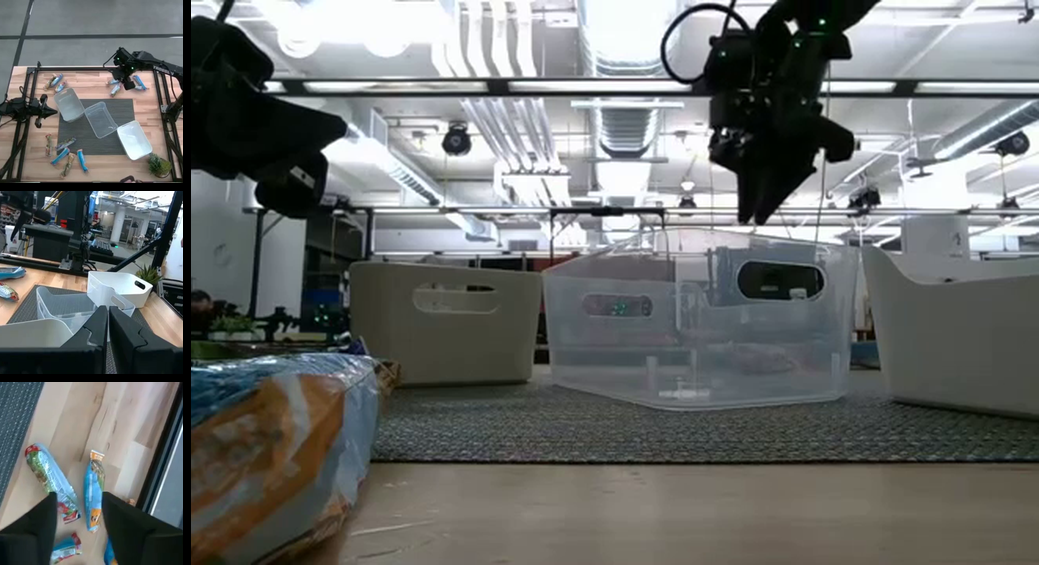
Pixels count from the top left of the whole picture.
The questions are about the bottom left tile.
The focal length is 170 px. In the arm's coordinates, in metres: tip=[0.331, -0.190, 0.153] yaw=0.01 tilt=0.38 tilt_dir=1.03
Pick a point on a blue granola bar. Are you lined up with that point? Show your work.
Blue granola bar: at (94, 496)
Going straight down, the gripper lands at: (55, 481)
Gap right in the picture ≈ 0.060 m
Gap up in the picture ≈ -0.024 m
Picture right, in the arm's axes = (cos(yaw), sin(yaw)) = (cos(0.01), sin(0.01)) = (1.000, 0.010)
Picture up, in the arm's axes = (-sin(yaw), cos(yaw)) = (-0.010, 1.000)
Move = gap right × picture right + gap up × picture up = 0.060 × (1.000, 0.010) + (-0.024) × (-0.010, 1.000) = (0.060, -0.023) m
Target = tip + move = (0.331, -0.190) + (0.060, -0.023) = (0.391, -0.213) m
Length of the move = √(0.060² + (-0.023)²) = 0.064 m
Lined up (within 0.02 m)? 0.064 ≥ 0.02, so no
